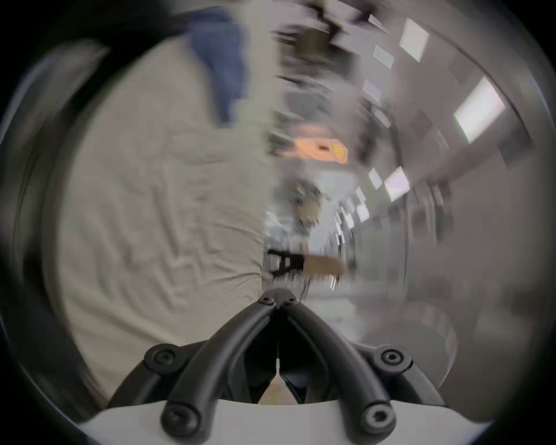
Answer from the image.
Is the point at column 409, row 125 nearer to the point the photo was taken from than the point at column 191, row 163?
no
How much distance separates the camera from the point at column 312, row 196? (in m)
6.53 metres
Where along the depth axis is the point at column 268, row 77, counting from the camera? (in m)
0.77 metres
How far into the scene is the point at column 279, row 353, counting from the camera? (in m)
0.08 metres
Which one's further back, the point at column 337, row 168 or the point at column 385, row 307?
the point at column 337, row 168
